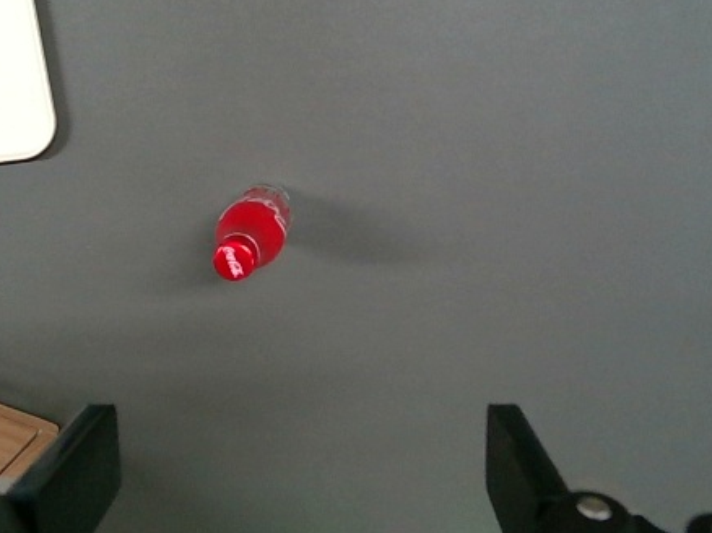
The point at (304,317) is zero inches above the work surface.
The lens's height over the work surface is twenty-three inches.
